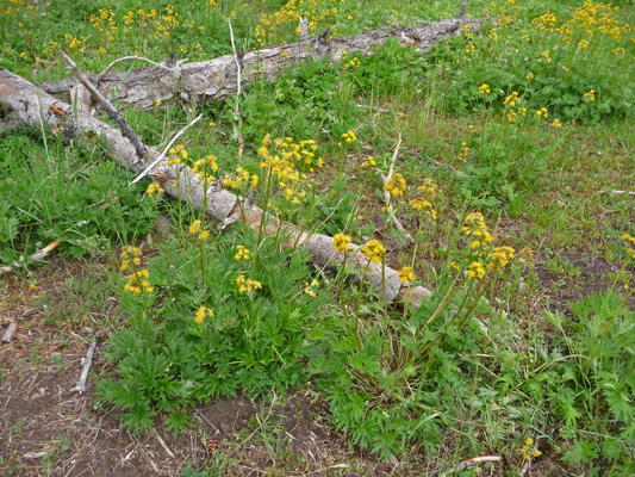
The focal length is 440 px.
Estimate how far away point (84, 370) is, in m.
2.644
